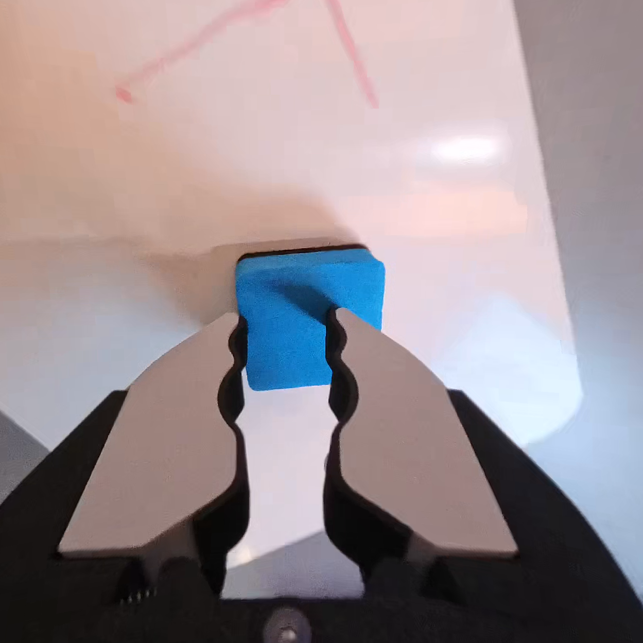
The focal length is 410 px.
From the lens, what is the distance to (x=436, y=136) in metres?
0.145

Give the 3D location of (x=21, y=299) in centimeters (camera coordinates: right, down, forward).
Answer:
(-11.0, -0.8, 14.4)

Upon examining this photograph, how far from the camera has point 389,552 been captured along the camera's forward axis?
0.066 meters

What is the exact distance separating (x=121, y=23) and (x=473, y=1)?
10.0cm

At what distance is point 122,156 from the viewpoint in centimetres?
13.0

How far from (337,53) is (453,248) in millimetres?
78

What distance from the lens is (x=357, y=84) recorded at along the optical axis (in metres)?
0.134

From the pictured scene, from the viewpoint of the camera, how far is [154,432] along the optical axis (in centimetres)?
7.9

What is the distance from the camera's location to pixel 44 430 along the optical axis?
0.559 ft

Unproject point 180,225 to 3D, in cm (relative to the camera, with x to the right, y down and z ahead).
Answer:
(-4.9, -3.3, 14.3)

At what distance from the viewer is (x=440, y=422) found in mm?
86

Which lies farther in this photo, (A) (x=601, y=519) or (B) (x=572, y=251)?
(A) (x=601, y=519)

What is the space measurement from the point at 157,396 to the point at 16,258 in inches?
3.66

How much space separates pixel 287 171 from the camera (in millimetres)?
141

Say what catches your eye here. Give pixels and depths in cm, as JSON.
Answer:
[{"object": "blue eraser", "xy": [307, 305], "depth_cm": 14.4}]

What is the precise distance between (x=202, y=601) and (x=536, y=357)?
0.187m
